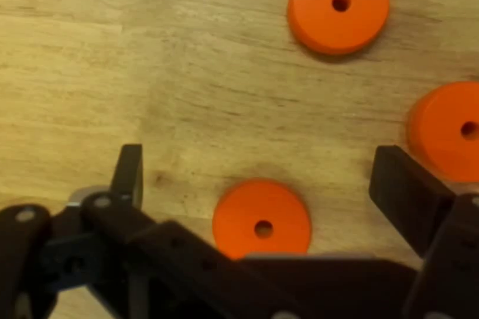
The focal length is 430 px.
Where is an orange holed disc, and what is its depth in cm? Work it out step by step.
Location: (467, 127)
Endpoints: (466, 82), (466, 181)
Size in the image = 181 − 82 = 99 px
Real size ≈ 3.6 cm
Depth = focal length × real size ÷ size in the image = 430 × 3.6 ÷ 99 = 15.6 cm
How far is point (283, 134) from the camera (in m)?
0.171
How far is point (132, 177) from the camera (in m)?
0.130
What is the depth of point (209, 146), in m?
0.174
